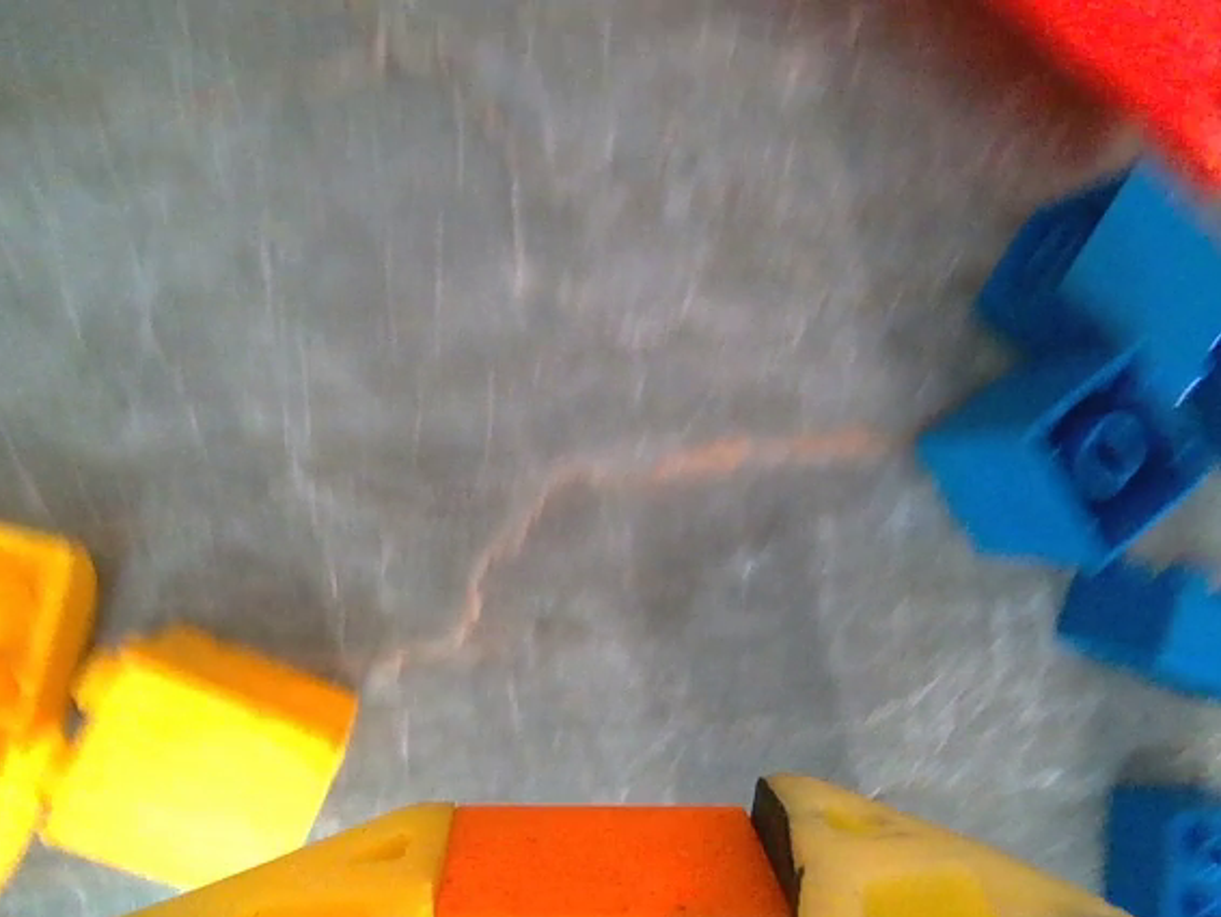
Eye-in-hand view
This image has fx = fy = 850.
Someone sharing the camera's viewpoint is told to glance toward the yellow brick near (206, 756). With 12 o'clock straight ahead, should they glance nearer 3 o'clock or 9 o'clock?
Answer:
9 o'clock.
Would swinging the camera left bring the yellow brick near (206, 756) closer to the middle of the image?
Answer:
Yes.
